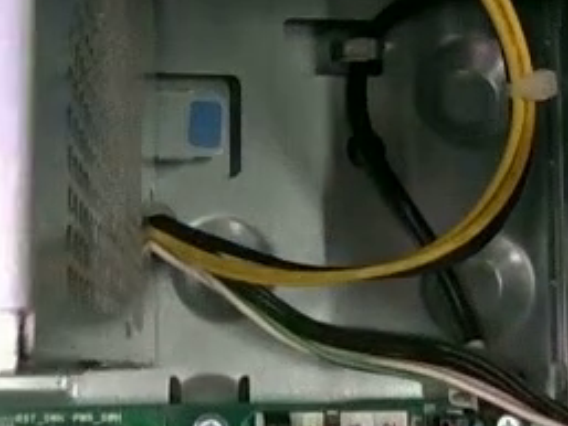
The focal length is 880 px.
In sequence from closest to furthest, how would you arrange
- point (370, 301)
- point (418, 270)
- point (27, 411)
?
point (418, 270) < point (27, 411) < point (370, 301)

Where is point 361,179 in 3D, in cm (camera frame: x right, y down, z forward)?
(2.0, -0.8, 23.0)

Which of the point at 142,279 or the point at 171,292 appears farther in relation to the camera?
the point at 171,292

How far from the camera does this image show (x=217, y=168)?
22.8 cm

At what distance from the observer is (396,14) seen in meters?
0.235

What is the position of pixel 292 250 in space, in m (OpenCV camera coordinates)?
(0.002, 0.010, 0.226)

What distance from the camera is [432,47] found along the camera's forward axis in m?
0.238

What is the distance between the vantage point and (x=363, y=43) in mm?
229

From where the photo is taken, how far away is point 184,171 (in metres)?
0.229

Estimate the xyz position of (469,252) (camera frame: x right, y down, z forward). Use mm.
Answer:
(37, 8, 176)

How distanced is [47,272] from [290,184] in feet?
0.505

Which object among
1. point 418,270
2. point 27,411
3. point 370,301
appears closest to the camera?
point 418,270

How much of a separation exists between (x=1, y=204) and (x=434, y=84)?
0.181 m

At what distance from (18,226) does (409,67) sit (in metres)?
0.180

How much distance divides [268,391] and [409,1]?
0.108m

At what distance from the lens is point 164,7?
234 mm

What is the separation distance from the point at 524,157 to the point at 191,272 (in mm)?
79

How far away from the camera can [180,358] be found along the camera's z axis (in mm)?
217

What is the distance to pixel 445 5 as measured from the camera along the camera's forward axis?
239 mm

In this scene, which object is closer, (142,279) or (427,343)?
(142,279)

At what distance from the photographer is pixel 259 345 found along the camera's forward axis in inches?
8.63

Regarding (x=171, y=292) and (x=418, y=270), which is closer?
(x=418, y=270)
